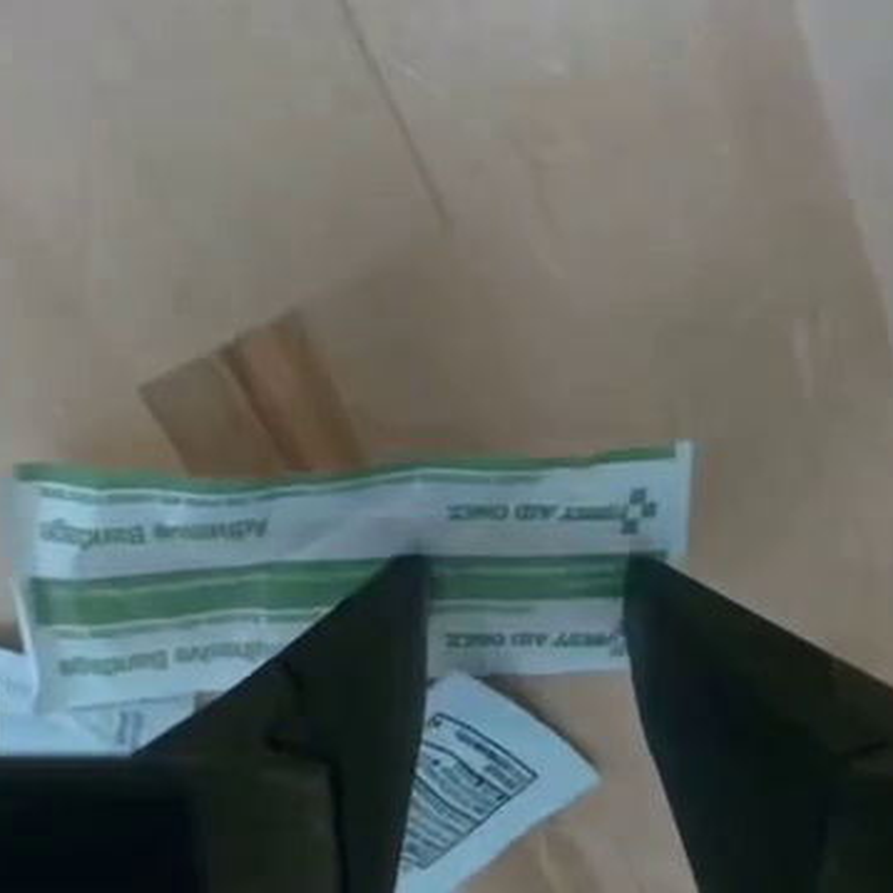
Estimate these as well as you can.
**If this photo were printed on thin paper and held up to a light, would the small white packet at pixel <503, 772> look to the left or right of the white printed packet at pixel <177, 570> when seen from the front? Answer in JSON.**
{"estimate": "right"}

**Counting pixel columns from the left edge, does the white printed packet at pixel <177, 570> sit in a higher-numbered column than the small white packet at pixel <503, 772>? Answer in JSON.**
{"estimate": "no"}

